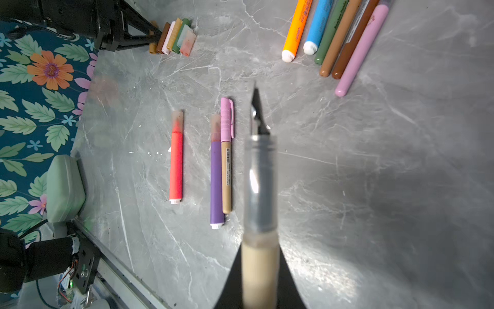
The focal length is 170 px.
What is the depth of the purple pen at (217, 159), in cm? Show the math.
Physical span ≈ 13.3 cm
Edges: (217, 114), (217, 228)
Span in the image = 228 - 114 = 114 px
Distance from the camera = focal length · physical span / span in the image = 170 · 13.3 / 114 = 19.8 cm
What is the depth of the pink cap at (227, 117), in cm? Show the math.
Physical span ≈ 5.5 cm
Edges: (227, 97), (227, 141)
Span in the image = 141 - 97 = 44 px
Distance from the camera = focal length · physical span / span in the image = 170 · 5.5 / 44 = 21.2 cm
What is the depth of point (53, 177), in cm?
41.8
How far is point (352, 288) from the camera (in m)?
0.14
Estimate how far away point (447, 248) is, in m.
0.12
